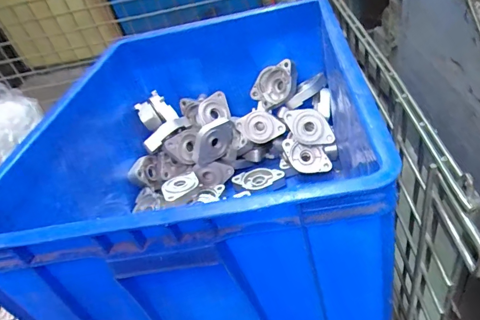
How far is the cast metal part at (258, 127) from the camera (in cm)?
75.5
